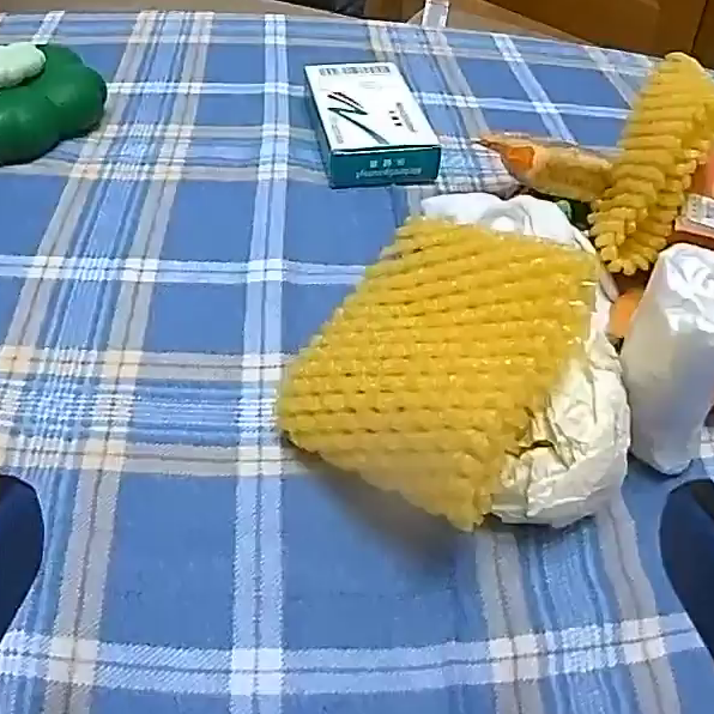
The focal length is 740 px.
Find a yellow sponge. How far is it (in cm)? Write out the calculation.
Pixel: (422, 383)
Opposite edges: (365, 479), (502, 233)
Size in the image = sqrt((502 - 365)^2 + (479 - 233)^2) = 282 px
Physical size: about 7.7 cm
Distance from the camera = focal length * physical size / size in the image = 740 * 7.7 / 282 = 20.2 cm
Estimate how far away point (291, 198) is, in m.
0.318
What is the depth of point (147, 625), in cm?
17.1
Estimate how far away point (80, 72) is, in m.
0.347
